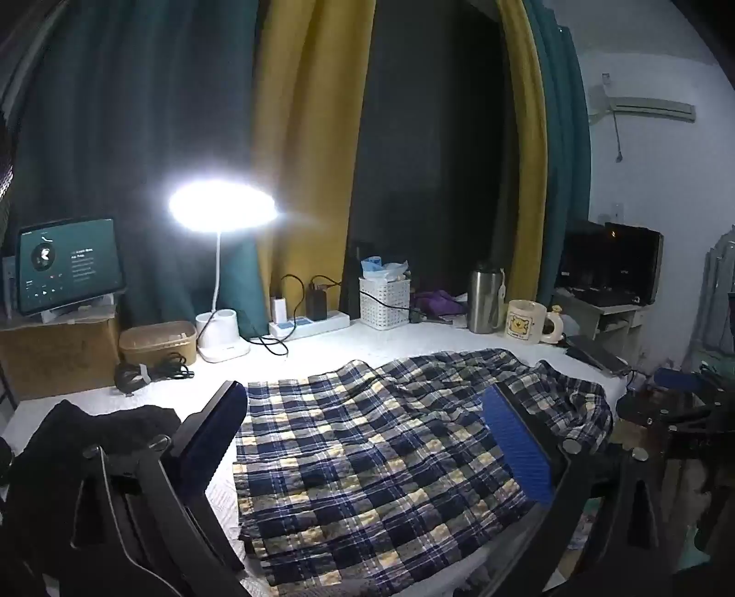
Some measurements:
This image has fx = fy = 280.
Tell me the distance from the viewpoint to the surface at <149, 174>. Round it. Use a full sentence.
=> The surface at <149, 174> lies at roughly 38 cm from the camera.
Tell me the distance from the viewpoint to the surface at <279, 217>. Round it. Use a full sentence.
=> The surface at <279, 217> lies at roughly 58 cm from the camera.
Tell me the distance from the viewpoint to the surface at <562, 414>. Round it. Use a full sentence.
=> The surface at <562, 414> lies at roughly 29 cm from the camera.
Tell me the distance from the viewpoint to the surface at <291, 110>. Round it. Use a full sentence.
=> The surface at <291, 110> lies at roughly 49 cm from the camera.
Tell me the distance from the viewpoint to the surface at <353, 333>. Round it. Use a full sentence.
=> The surface at <353, 333> lies at roughly 65 cm from the camera.
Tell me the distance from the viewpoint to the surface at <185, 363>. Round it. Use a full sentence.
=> The surface at <185, 363> lies at roughly 43 cm from the camera.
